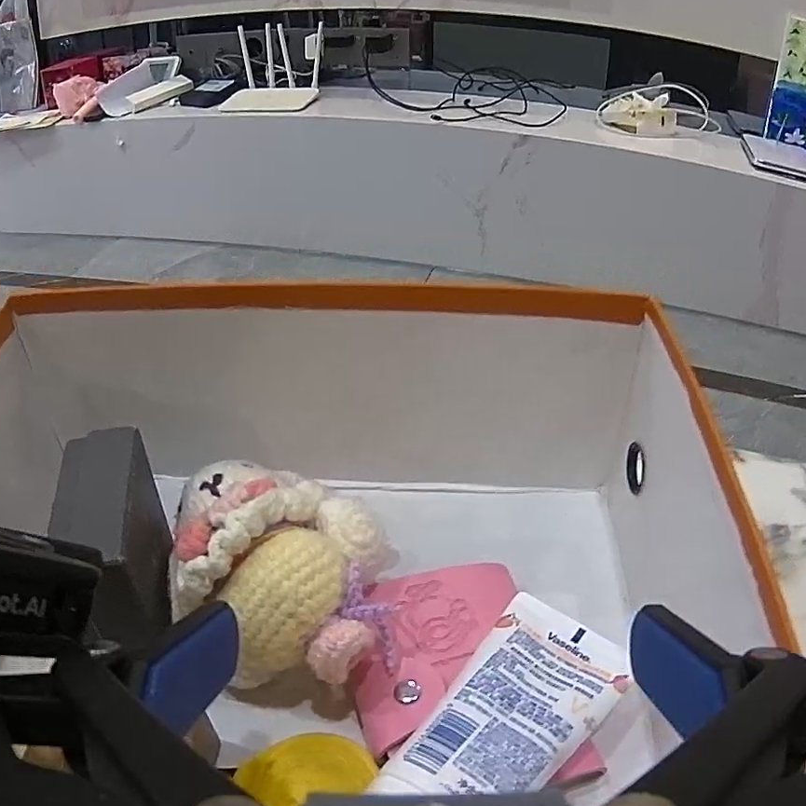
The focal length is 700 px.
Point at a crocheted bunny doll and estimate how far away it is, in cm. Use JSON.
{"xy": [271, 564], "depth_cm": 22.5}
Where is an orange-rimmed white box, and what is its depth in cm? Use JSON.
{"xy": [317, 298], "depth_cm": 27.8}
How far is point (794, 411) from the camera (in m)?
1.079
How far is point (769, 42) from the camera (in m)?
1.113
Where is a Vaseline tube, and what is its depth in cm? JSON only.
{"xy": [513, 703], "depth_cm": 22.3}
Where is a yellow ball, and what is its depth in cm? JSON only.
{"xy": [304, 768], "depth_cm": 21.2}
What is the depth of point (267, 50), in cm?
131.2
